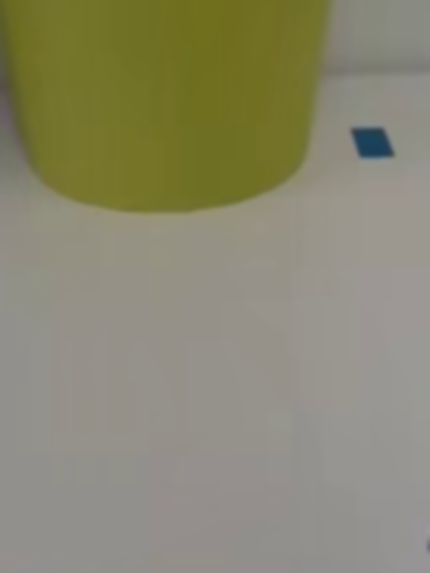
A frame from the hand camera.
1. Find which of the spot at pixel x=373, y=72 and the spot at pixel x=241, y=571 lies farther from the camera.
The spot at pixel x=373, y=72
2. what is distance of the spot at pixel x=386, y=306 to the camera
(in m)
Roughly 0.370 m
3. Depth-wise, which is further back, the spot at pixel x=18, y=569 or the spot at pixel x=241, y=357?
The spot at pixel x=241, y=357
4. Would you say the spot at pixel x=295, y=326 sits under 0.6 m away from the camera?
Yes
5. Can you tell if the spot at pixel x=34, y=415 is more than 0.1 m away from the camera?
Yes
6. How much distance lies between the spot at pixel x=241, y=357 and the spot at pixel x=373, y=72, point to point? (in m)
Roughly 0.312 m
